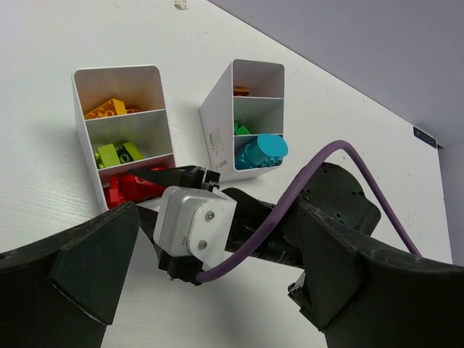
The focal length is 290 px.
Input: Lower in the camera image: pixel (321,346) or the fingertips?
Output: pixel (321,346)
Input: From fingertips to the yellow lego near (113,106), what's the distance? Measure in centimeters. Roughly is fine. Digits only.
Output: 27
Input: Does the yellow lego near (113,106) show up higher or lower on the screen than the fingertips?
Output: higher
